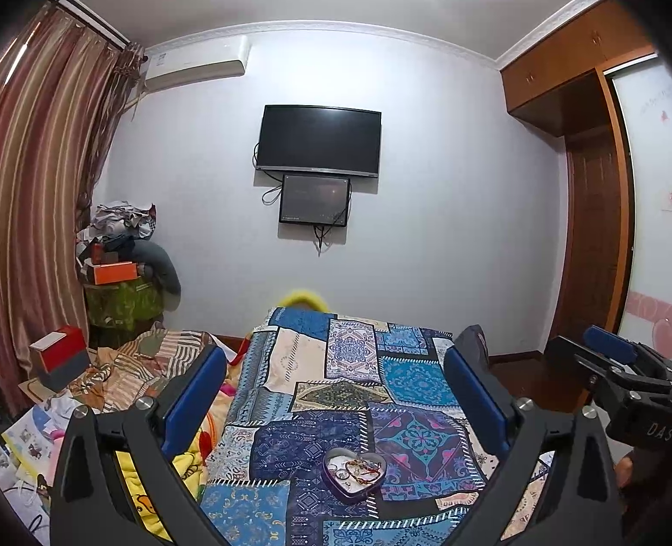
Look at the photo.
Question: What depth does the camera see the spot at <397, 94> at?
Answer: 145.1 centimeters.

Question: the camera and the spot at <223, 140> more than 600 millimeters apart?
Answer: Yes

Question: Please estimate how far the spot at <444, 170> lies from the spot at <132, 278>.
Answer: Looks like 203.1 centimeters.

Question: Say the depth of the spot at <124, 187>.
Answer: The spot at <124, 187> sits about 145.6 centimeters away.

